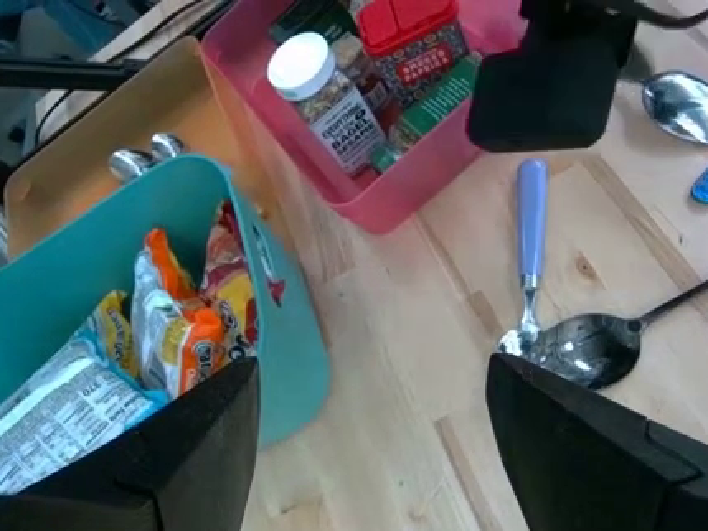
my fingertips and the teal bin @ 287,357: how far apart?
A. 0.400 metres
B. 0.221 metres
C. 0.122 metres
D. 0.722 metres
B
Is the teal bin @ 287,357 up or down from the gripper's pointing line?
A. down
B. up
A
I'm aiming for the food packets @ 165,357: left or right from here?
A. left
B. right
A
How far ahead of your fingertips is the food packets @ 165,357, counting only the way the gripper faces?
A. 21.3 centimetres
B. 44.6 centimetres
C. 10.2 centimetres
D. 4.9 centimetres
A
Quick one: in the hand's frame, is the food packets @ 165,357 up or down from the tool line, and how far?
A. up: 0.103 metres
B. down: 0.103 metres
B
